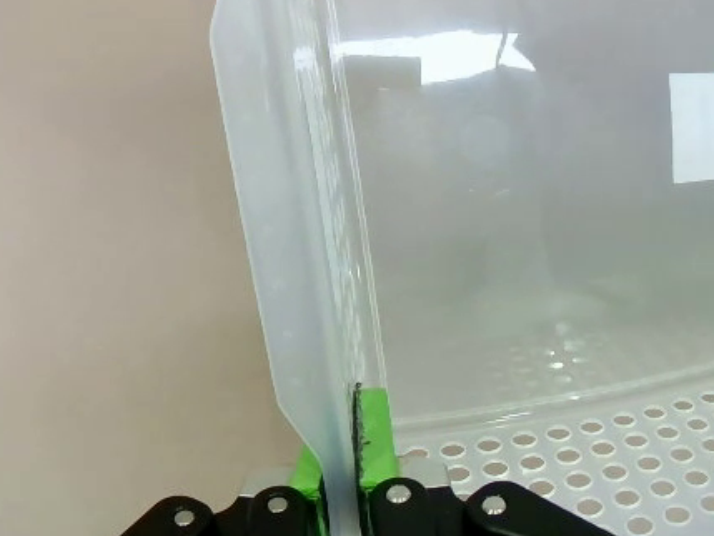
Prompt: What's the camera's distance to the spot at pixel column 343, row 203? Round it.
Response: Around 8 inches.

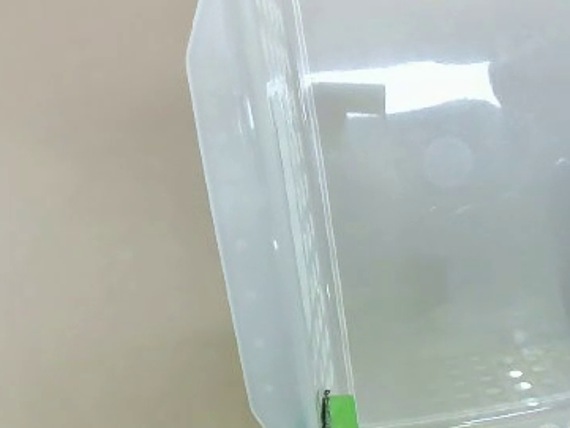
Prompt: What's the camera's distance to the spot at pixel column 210, row 398? Round it.
Response: Around 9 inches.

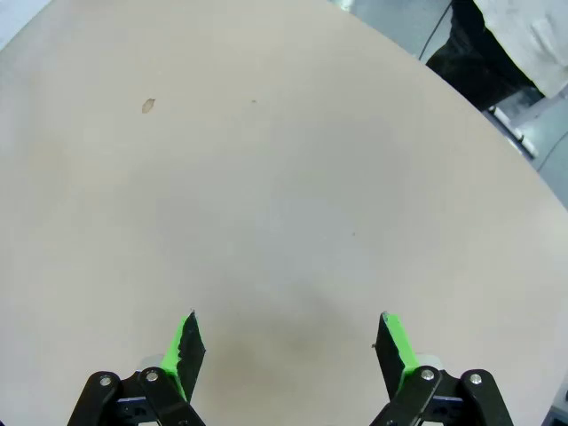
Prompt: What's the camera's distance to the spot at pixel column 411, row 334? Round it.
Response: Around 10 inches.

